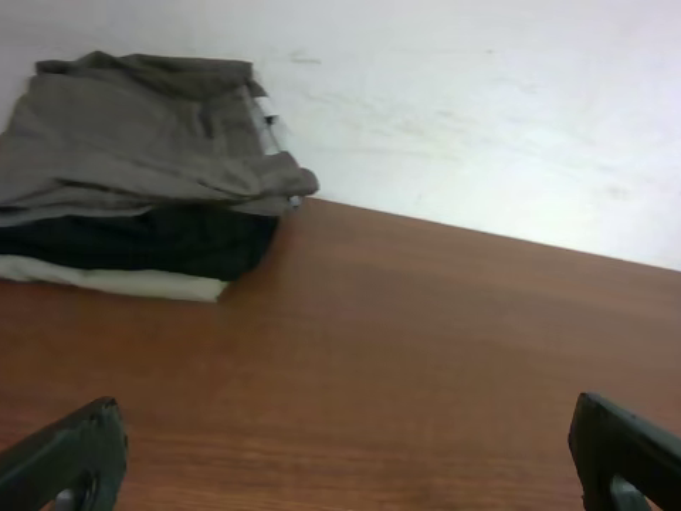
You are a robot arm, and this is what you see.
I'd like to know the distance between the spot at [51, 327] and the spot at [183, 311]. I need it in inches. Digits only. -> 3.6
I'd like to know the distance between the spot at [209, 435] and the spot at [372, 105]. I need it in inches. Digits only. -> 16.9
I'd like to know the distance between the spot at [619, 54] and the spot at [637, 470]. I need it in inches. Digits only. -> 24.2
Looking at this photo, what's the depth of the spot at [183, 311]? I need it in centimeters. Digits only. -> 38.2
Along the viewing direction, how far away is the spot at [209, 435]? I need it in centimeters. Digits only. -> 28.7
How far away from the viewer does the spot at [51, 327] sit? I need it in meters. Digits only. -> 0.337
